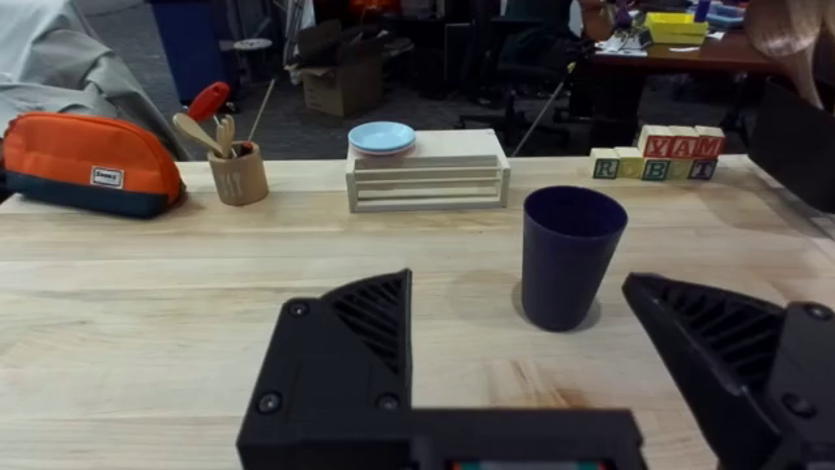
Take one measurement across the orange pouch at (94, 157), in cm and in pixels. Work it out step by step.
Physical span ≈ 10.6 cm
Edge pixels: (86, 207), (101, 117)
Span in the image = √((101 − 86)² + (207 − 117)²) = 91 px
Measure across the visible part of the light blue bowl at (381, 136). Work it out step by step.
Physical span ≈ 7.7 cm
Edge pixels: (349, 136), (414, 136)
Span in the image = 414 − 349 = 65 px
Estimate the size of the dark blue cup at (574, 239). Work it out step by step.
Physical span ≈ 11.6 cm
Edge pixels: (572, 328), (576, 186)
Span in the image = √((576 − 572)² + (328 − 186)²) = 142 px
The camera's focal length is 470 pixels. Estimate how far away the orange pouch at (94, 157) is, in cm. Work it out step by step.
Depth = focal length × physical span / span in the image = 470 × 10.6 / 91 = 54.7 cm
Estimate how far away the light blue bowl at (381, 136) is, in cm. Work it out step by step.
Depth = focal length × physical span / span in the image = 470 × 7.7 / 65 = 55.7 cm
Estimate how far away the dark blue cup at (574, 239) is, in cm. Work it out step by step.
Depth = focal length × physical span / span in the image = 470 × 11.6 / 142 = 38.4 cm
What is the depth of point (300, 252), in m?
0.491
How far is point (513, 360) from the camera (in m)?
0.373
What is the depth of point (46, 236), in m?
0.520
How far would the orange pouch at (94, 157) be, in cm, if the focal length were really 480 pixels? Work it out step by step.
Depth = focal length × physical span / span in the image = 480 × 10.6 / 91 = 55.9 cm
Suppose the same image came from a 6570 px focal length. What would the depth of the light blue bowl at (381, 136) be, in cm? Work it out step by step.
Depth = focal length × physical span / span in the image = 6570 × 7.7 / 65 = 778.3 cm
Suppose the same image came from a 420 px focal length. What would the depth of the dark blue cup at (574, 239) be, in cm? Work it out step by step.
Depth = focal length × physical span / span in the image = 420 × 11.6 / 142 = 34.3 cm
